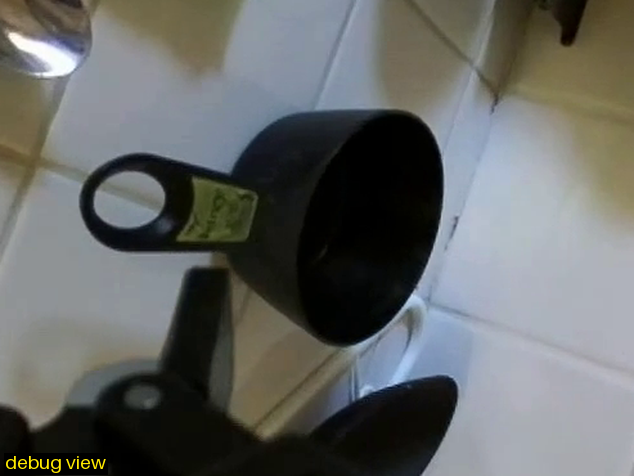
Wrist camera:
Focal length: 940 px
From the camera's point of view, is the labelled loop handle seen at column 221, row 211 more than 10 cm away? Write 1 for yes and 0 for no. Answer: 1
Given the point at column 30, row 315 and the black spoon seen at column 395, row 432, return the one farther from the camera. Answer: the black spoon seen at column 395, row 432
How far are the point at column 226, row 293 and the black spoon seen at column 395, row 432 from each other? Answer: about 26.9 cm
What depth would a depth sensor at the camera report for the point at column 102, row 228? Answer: about 22.5 cm
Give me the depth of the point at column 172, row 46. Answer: about 26.5 cm
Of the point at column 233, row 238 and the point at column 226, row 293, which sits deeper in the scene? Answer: the point at column 233, row 238
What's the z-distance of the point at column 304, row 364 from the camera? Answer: about 38.0 cm
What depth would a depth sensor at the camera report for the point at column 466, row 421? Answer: about 44.9 cm
